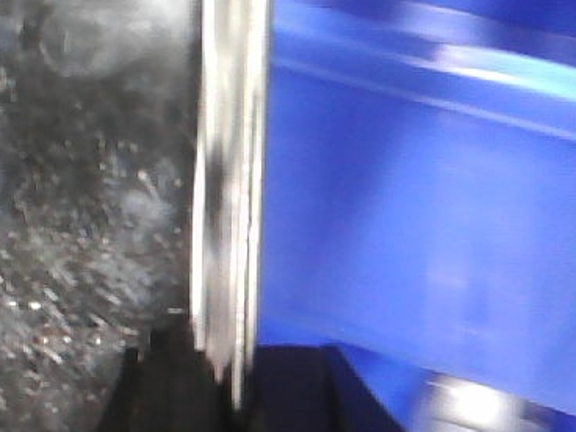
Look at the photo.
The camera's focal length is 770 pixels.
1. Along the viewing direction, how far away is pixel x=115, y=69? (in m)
0.125 meters
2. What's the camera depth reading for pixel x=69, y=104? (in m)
0.128 meters
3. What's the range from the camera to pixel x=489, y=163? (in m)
0.269 meters
